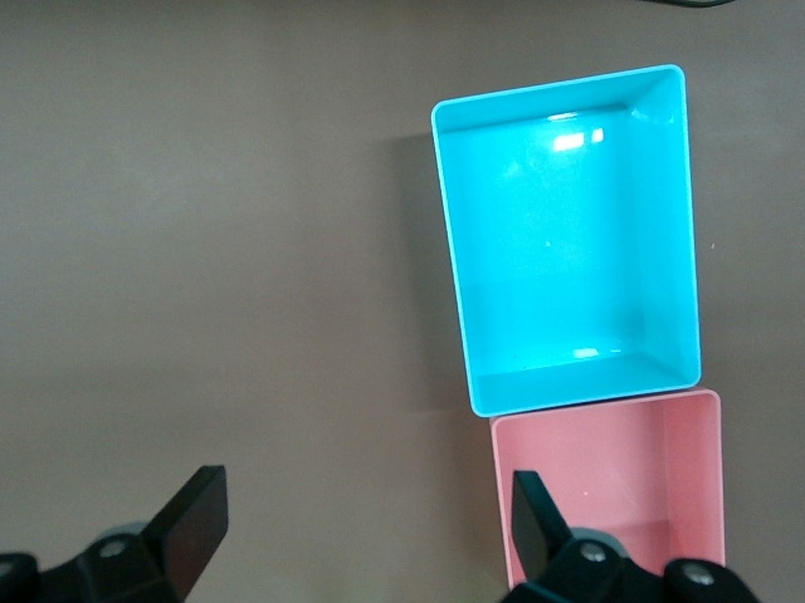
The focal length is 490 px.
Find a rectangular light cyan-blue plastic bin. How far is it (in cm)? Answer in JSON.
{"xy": [566, 175], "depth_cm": 56.3}
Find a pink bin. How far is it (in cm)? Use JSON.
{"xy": [630, 467], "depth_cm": 61.1}
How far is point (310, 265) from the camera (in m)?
0.583
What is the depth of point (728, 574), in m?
0.097
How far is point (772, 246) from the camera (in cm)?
57.1
